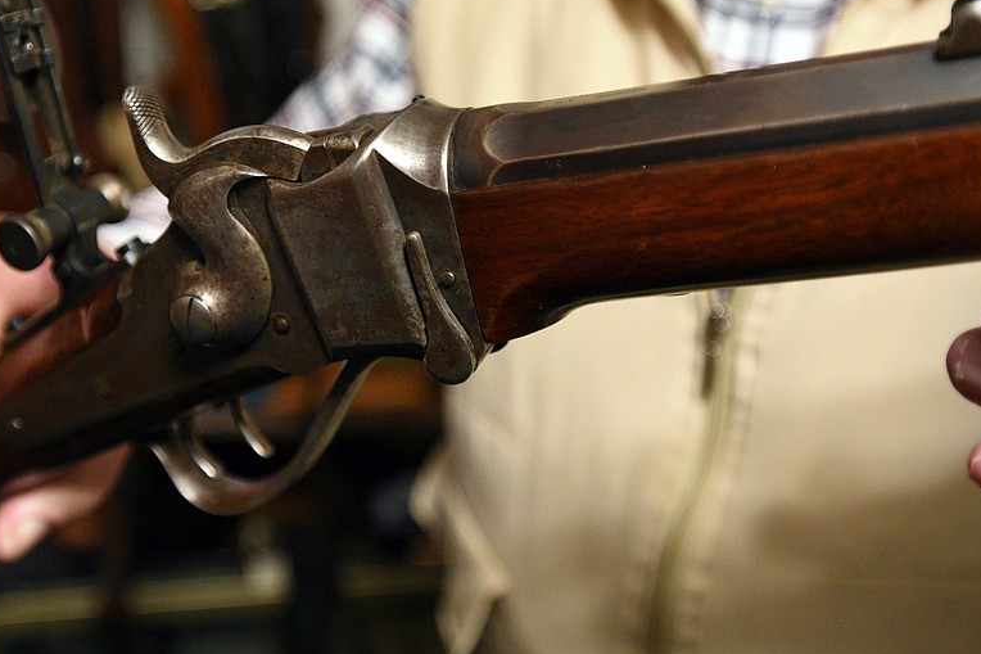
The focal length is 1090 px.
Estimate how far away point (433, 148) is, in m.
0.247
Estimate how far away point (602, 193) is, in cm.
23.7
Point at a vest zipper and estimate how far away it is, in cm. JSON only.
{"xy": [686, 515], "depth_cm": 33.9}
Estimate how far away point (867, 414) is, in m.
0.315
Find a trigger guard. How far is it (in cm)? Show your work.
Pixel: (253, 491)
Opposite edges: (177, 488), (376, 362)
Size in pixels = sqrt((376 - 177)^2 + (488 - 362)^2) = 236 px
Physical size ≈ 6.8 cm
Depth = focal length * physical size / size in pixels = 1090 * 6.8 / 236 = 31.4 cm
